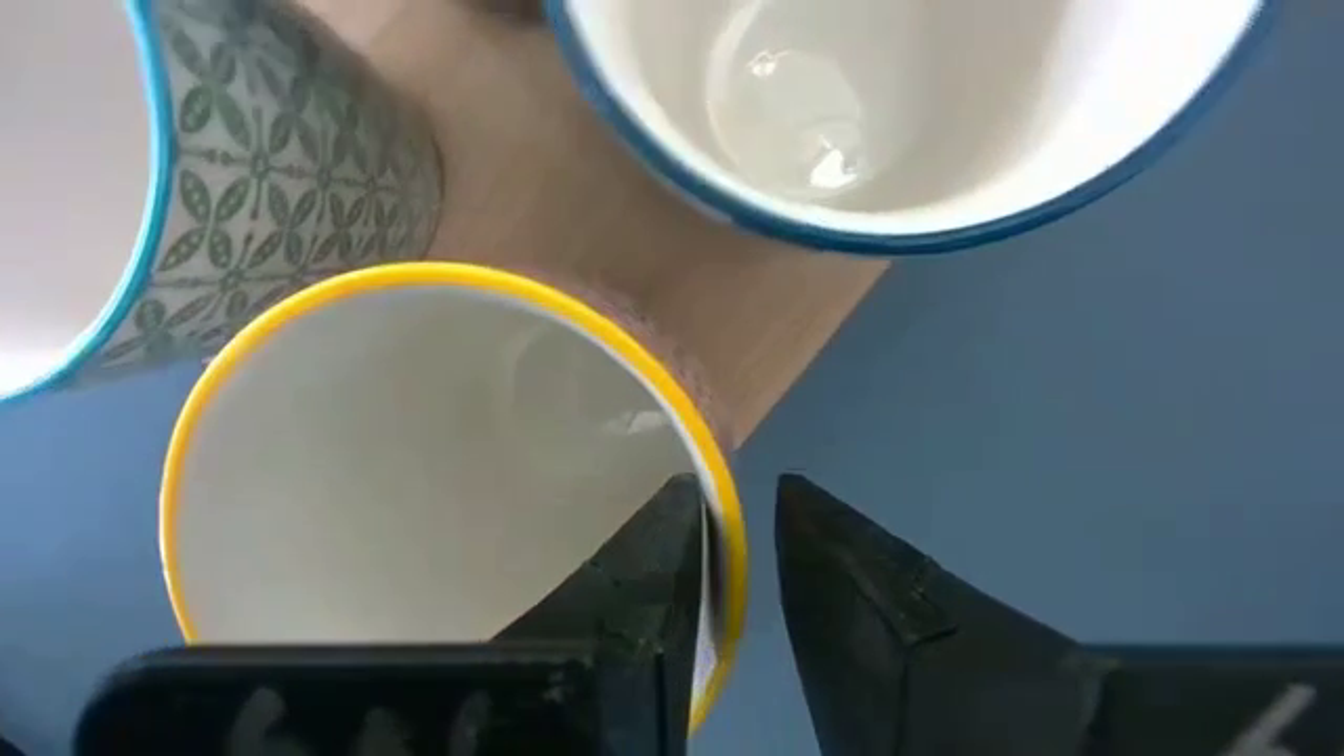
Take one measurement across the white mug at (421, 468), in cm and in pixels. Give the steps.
True size ~ 8.6 cm
Opposite edges: (178, 428), (739, 521)
Size in pixels = sqrt((739 - 178)**2 + (521 - 428)**2) = 569 px
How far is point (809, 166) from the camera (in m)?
0.187
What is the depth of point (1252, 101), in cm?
21.0
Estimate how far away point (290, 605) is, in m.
0.122
